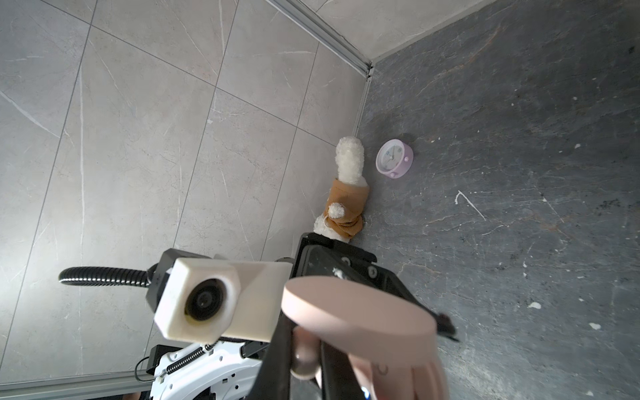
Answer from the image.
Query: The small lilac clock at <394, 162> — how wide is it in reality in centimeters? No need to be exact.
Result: Approx. 9 cm.
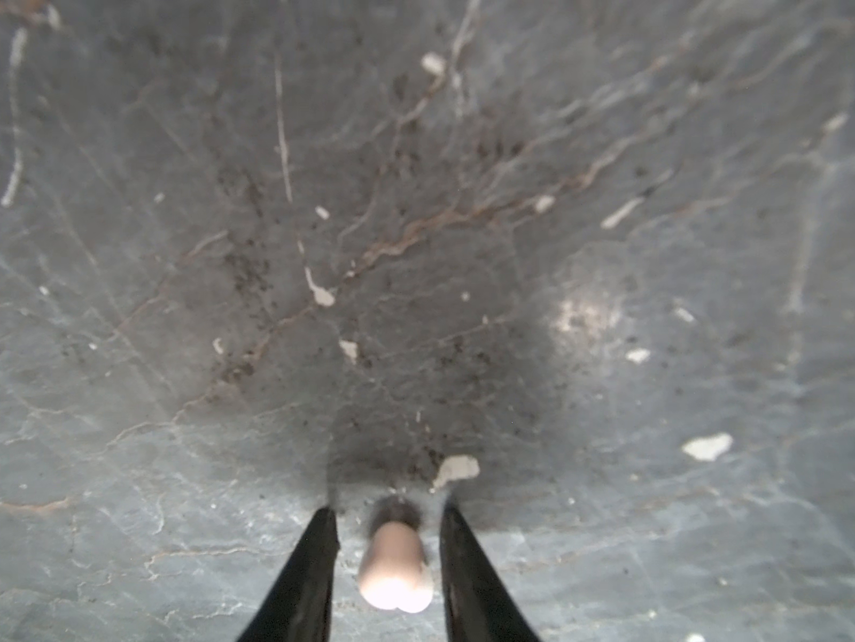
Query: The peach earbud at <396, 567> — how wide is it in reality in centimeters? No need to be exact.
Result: Approx. 2 cm.
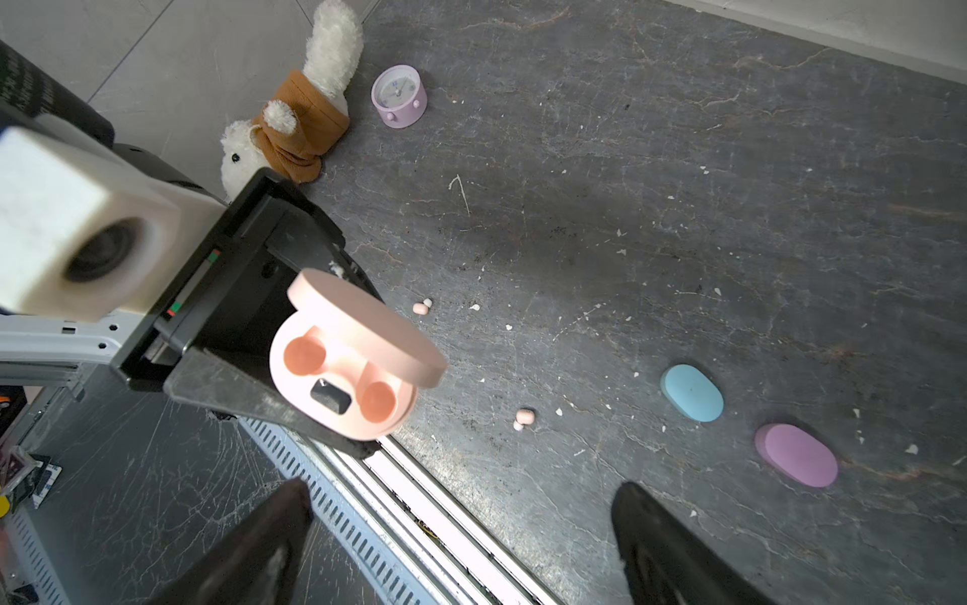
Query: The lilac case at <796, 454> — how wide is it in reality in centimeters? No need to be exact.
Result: Approx. 4 cm.
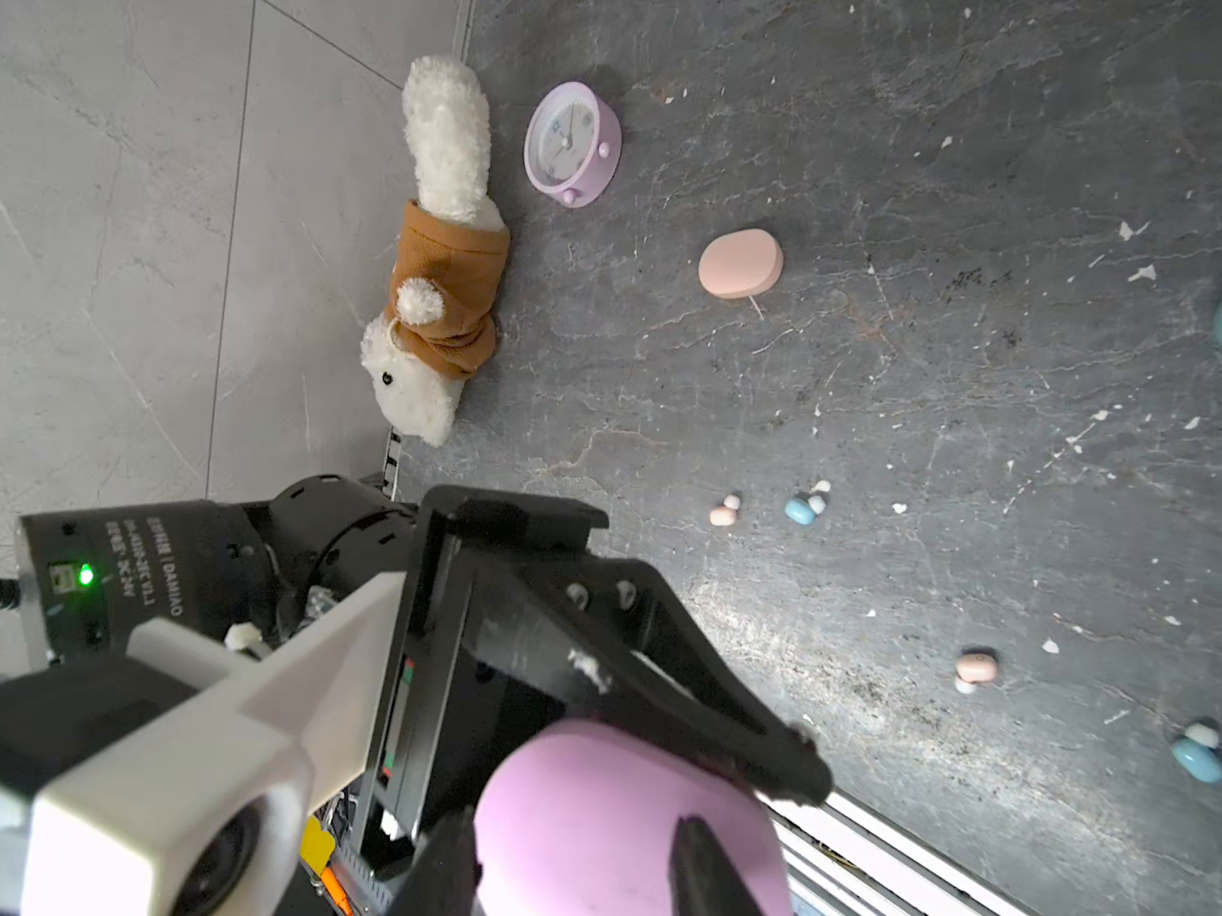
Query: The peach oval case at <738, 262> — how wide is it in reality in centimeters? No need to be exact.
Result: Approx. 6 cm.
